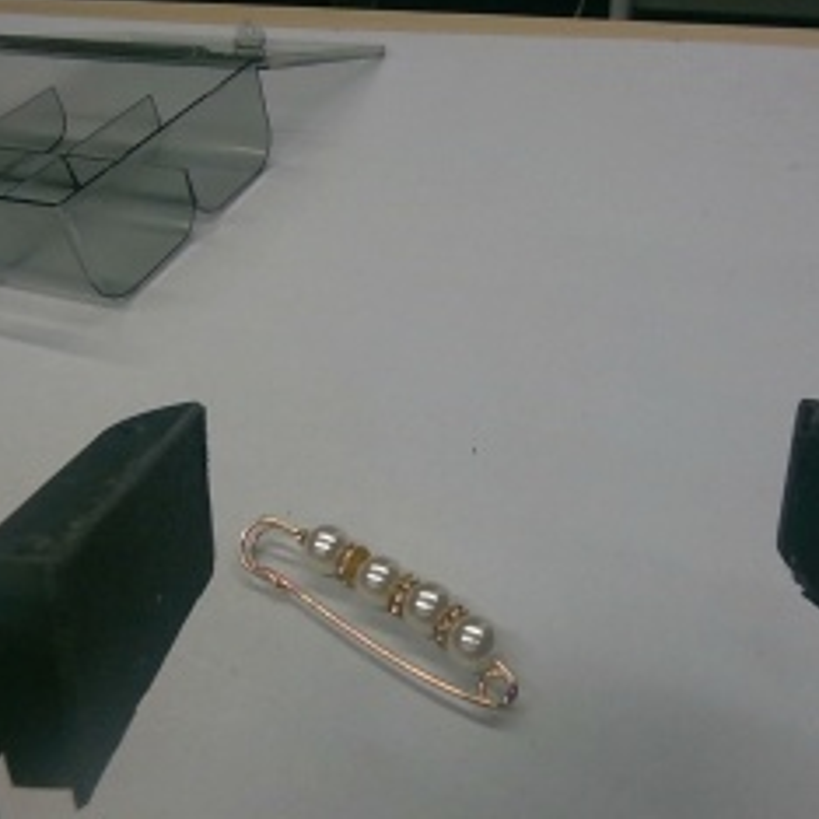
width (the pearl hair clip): 1.8 centimeters.
